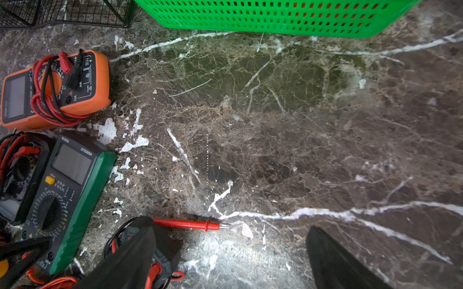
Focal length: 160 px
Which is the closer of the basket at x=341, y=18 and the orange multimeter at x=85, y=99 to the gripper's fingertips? The basket
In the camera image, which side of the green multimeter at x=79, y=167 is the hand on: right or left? Right
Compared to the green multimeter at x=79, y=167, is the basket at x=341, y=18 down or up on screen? Up
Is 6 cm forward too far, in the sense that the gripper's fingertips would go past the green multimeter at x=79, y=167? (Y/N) N
